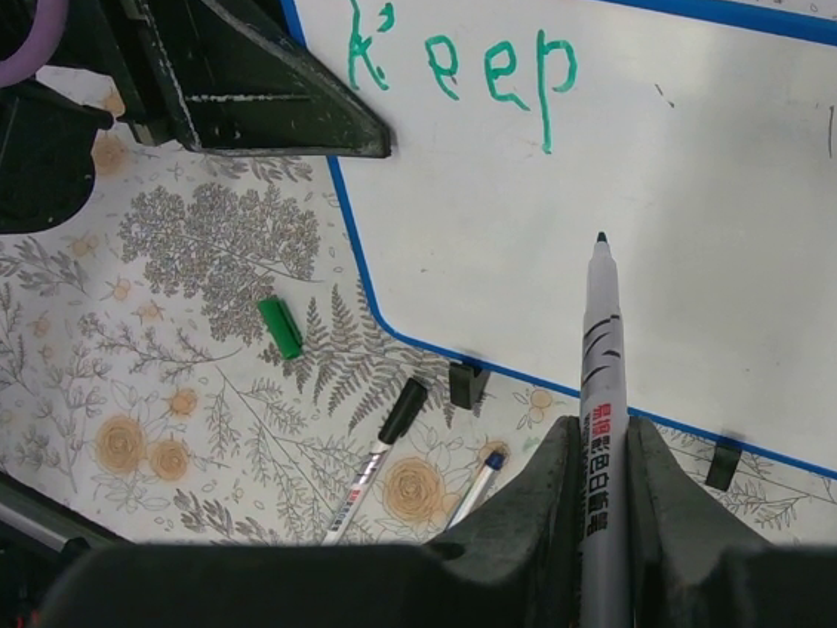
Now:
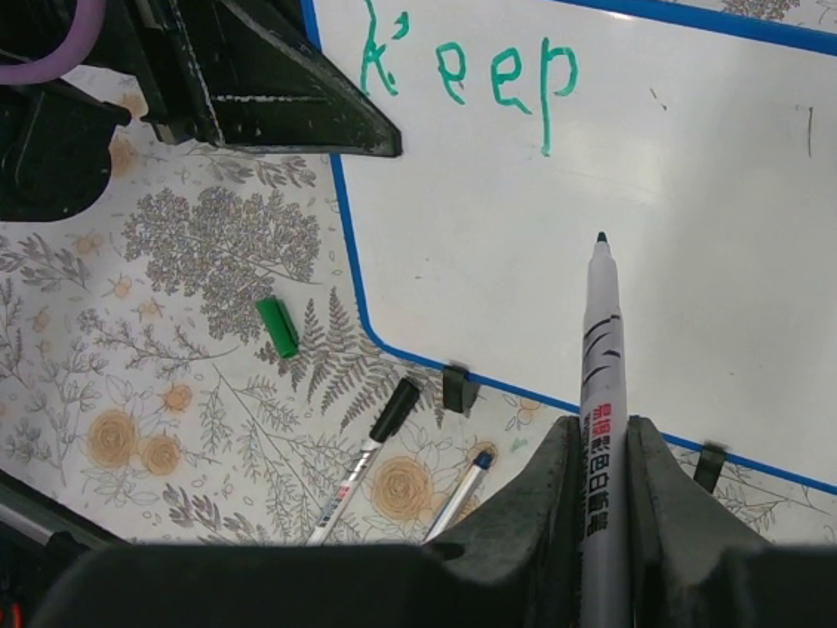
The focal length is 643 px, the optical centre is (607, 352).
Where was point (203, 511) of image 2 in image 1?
[215, 516]
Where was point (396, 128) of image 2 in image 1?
[386, 125]
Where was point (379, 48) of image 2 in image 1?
[365, 41]
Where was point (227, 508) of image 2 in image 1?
[238, 513]
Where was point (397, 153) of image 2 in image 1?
[387, 153]
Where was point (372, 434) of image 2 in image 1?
[381, 436]
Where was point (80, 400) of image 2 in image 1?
[86, 406]
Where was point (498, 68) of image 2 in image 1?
[492, 63]
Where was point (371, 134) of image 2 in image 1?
[358, 133]
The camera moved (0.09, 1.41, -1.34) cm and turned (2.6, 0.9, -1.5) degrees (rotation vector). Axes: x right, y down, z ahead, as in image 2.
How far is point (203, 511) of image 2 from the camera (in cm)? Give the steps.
Same point in image 1: (215, 516)
Lens distortion: small
Corrected for the turn = (215, 516) rotated by (-2.6, -0.9, 1.5) degrees = (191, 539)
Disparity in y = 539 - 511 = 28 px
Pixels from centre = 539 - 352 = 187 px
Depth = (focal length * move down - pixels from centre * move ahead) / disparity = (643 * 1.41 - 187 * (-1.34)) / 28 = (906.63 - (-250.58)) / 28 = 1157.21 / 28 = 41.3 cm
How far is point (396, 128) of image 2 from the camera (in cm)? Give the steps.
Same point in image 1: (386, 125)
Lens distortion: small
Corrected for the turn = (386, 125) rotated by (-2.6, -0.9, 1.5) degrees = (384, 150)
Disparity in y = 150 - 128 = 22 px
Pixels from centre = 150 - 352 = -202 px
Depth = (focal length * move down - pixels from centre * move ahead) / disparity = (643 * 1.41 - (-202) * (-1.34)) / 22 = (906.63 - 270.68) / 22 = 635.95 / 22 = 28.9 cm
